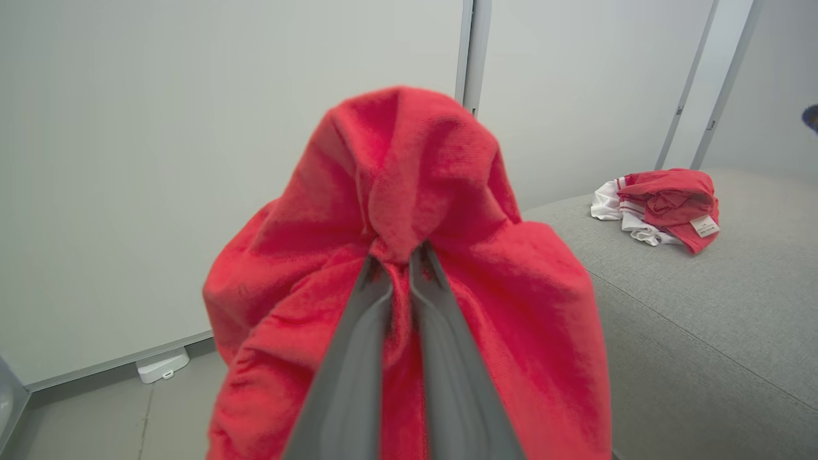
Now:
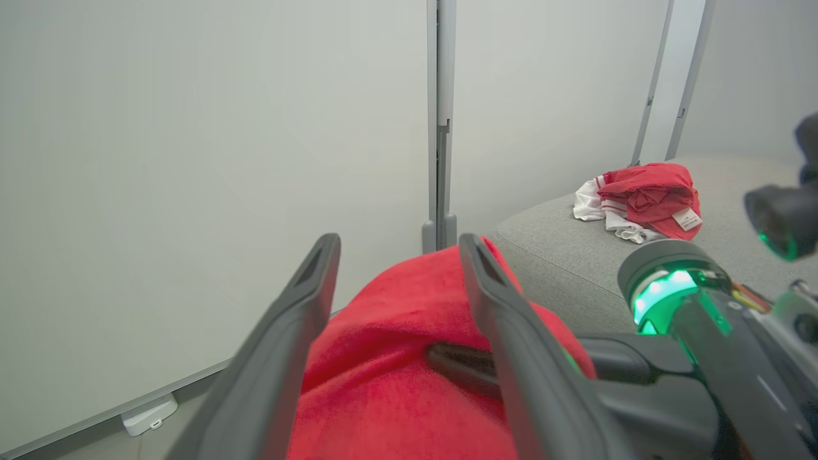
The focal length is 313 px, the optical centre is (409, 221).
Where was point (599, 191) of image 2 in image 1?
[619, 192]
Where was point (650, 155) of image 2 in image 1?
[674, 164]
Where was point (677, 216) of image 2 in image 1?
[695, 222]
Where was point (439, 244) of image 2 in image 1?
hidden
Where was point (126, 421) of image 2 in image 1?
[141, 369]
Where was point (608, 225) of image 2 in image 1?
[624, 225]
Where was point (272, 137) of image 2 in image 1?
[302, 110]
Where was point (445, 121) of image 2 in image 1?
[470, 111]
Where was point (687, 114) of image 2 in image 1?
[717, 126]
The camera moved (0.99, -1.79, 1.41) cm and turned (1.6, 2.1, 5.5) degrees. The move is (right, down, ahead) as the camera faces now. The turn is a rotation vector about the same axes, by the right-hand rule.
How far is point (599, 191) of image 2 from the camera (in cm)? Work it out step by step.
Match in image 1: (619, 192)
Lens distortion: small
Without the rotation = (619, 192) rotated by (-1.6, -2.1, -5.5) degrees = (599, 182)
Shift in y = 182 − 191 = -9 px, too small to triangulate
Depth by eye ≈ 55.6 cm
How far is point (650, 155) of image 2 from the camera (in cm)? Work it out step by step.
Match in image 1: (674, 164)
Lens distortion: small
Without the rotation = (674, 164) rotated by (-1.6, -2.1, -5.5) degrees = (648, 151)
Shift in y = 151 − 155 = -4 px, too small to triangulate
Depth by eye ≈ 129.8 cm
